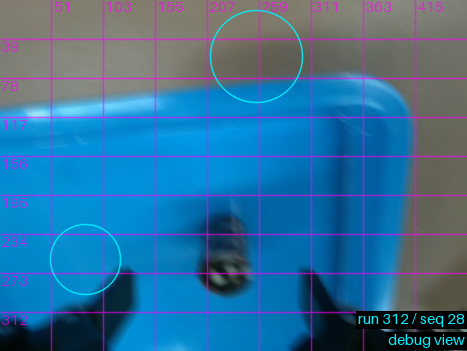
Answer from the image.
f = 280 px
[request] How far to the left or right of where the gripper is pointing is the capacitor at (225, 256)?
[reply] right: 0.2 in
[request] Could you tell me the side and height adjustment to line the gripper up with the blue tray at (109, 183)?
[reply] left: 2.9 in and up: 2.2 in
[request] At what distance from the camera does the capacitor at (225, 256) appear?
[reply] 6.1 in
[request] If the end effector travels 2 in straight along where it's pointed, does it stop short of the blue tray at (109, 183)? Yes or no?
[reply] no
